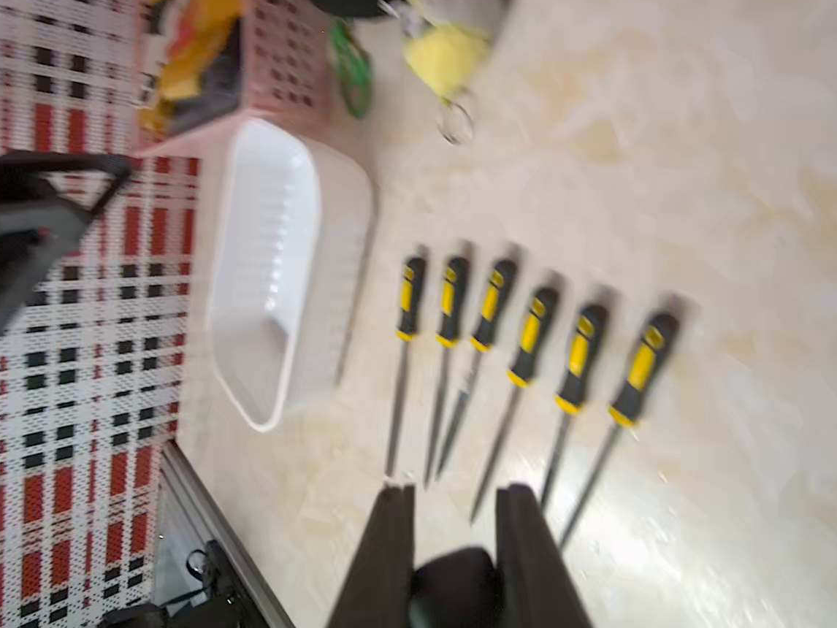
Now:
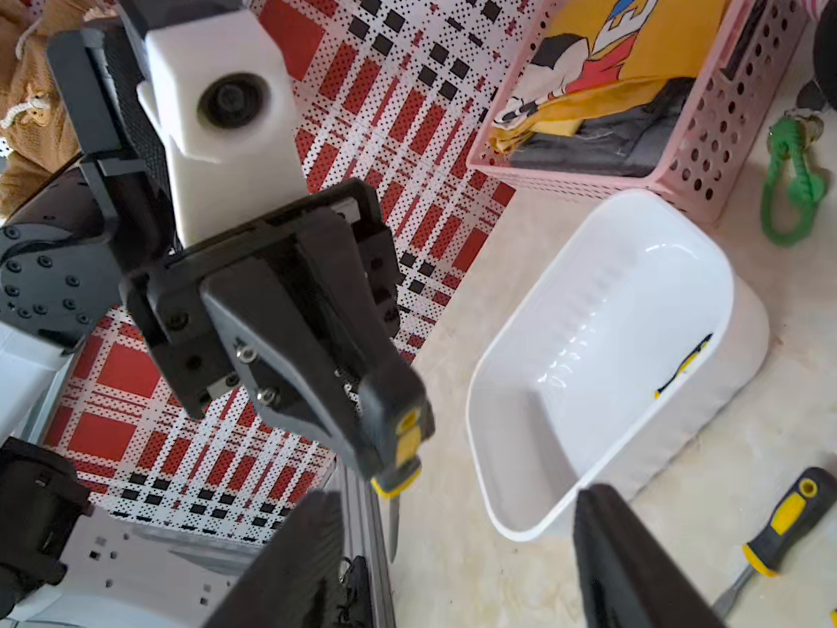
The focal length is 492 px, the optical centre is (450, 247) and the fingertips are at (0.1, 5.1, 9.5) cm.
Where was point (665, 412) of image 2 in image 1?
[318, 270]
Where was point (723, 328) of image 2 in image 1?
[320, 197]
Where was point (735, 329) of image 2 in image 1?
[334, 189]
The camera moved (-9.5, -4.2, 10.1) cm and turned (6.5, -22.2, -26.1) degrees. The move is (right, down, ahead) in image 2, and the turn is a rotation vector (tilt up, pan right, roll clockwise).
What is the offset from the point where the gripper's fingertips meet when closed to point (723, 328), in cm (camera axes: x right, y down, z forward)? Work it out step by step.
Match in image 1: (320, 197)
Lens distortion: small
Without the rotation = (320, 197) rotated by (-6.5, 22.2, 26.1) degrees = (530, 244)
Parallax in x = 530 - 723 = -193 px
Pixels from centre = 530 - 450 = 80 px
Depth = (focal length · move right - pixels from centre · move ahead) / parallax = (492 · (-9.5) - 80 · 10.1) / (-193) = (-4674 - 808) / (-193) = -5482 / (-193) = 28.4 cm
Right of the camera ≈ 15.8 cm
Down from the camera ≈ 4.4 cm
Offset = (right, down, depth) - fingertips = (15.8, 4.4, 28.4) - (0.1, 5.1, 9.5) = (15.7, -0.7, 18.9) cm
Between the fingers? no
